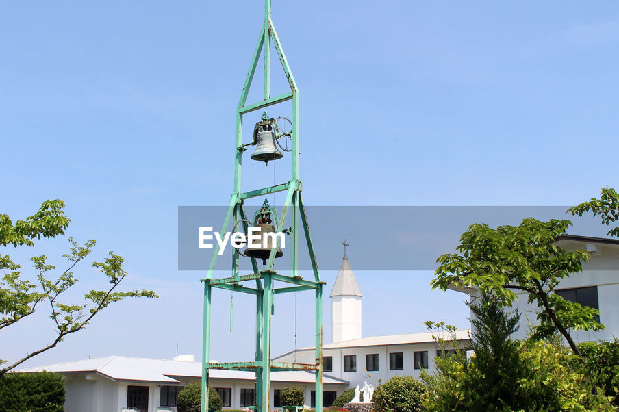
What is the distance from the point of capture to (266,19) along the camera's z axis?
14.9 metres

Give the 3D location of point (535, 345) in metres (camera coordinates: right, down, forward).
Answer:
(2.33, 1.44, 7.14)

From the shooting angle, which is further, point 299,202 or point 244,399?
point 244,399

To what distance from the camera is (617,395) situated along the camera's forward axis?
315 inches

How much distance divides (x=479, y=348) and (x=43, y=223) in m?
9.17

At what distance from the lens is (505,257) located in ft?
22.1

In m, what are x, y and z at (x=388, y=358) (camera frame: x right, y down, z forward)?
(5.78, 11.14, 50.48)

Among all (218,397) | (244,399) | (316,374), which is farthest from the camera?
(244,399)

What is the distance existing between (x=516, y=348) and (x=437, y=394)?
902mm

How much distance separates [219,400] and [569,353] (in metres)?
28.0

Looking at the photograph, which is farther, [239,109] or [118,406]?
[118,406]

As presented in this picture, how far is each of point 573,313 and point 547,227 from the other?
1.04 m

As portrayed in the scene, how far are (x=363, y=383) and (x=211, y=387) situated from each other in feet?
53.0

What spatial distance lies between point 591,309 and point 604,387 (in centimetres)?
91

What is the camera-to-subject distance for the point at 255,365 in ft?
41.2

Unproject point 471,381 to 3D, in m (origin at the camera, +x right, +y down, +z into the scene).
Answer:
(1.56, 1.69, 6.64)

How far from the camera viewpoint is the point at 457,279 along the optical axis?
681cm

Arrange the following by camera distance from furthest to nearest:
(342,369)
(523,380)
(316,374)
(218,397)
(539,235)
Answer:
(342,369) → (218,397) → (316,374) → (539,235) → (523,380)

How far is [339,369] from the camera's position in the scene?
53.9 metres

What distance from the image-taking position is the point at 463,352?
7.06 metres

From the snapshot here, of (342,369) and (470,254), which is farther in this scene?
(342,369)

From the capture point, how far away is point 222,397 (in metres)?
39.2

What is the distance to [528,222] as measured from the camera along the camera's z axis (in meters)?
7.64
